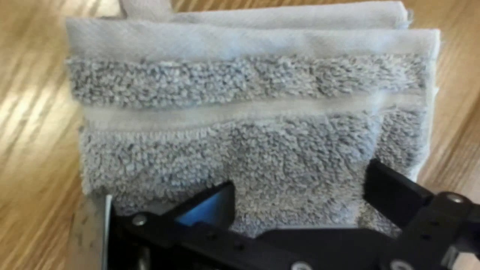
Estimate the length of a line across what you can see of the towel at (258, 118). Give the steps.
Real size ≈ 16.6 cm
Edges: (84, 117), (432, 119)
Apparent size = √((432 − 84)² + (119 − 117)²) = 348 px
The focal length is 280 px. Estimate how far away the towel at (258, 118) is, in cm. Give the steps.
Depth = focal length × real size ÷ apparent size = 280 × 16.6 ÷ 348 = 13.4 cm
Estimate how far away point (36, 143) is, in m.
0.111
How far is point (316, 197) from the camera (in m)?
0.143
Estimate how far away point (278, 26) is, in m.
0.125
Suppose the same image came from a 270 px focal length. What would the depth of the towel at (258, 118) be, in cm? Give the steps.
Depth = focal length × real size ÷ apparent size = 270 × 16.6 ÷ 348 = 12.9 cm
